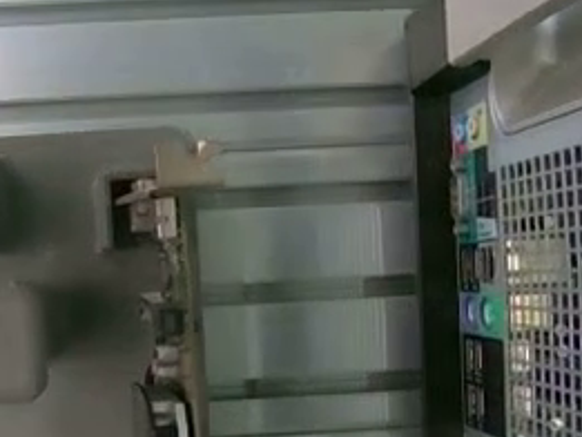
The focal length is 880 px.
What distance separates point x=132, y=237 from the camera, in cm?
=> Approx. 32.2 centimeters.
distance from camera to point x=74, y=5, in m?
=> Approx. 0.362 meters.
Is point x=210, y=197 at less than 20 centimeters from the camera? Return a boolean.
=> False
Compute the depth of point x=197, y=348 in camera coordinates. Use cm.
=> Approx. 28.4 centimeters.
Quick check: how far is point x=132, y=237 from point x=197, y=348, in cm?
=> Approx. 5.9 centimeters.
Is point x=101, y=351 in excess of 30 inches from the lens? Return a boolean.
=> False
